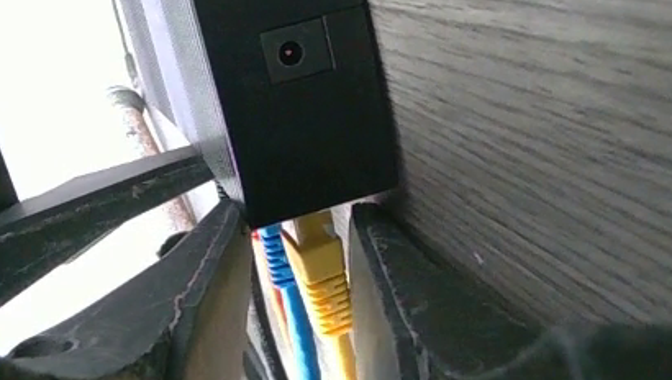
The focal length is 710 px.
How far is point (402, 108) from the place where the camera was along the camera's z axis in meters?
0.12

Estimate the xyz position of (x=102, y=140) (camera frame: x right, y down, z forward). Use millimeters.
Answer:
(-260, -56, 776)

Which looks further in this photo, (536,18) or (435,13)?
(435,13)

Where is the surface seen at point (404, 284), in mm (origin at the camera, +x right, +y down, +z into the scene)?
(9, 12, 96)

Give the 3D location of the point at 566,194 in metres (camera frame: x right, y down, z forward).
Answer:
(0.027, 0.000, 0.084)

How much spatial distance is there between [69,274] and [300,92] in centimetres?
77.5

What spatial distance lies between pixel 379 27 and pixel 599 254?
0.05 metres

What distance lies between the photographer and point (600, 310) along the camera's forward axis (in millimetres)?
86

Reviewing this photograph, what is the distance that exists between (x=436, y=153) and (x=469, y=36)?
0.03 meters

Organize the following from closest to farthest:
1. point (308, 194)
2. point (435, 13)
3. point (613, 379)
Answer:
point (613, 379) < point (435, 13) < point (308, 194)

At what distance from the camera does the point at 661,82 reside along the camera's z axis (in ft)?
0.21

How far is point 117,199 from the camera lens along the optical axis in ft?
0.53

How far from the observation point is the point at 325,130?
12.1 centimetres

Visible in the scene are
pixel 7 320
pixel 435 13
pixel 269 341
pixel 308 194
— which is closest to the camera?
pixel 435 13

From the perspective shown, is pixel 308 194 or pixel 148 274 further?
pixel 308 194

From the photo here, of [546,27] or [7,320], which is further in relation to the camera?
[7,320]

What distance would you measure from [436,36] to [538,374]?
0.07 m

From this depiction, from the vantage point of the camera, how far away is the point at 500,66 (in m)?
0.09

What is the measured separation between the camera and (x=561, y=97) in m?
0.08

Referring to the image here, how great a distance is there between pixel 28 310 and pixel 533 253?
829mm

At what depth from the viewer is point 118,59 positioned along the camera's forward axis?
748 mm

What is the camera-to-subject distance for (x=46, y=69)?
72.7cm

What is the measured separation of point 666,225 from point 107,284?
0.84m
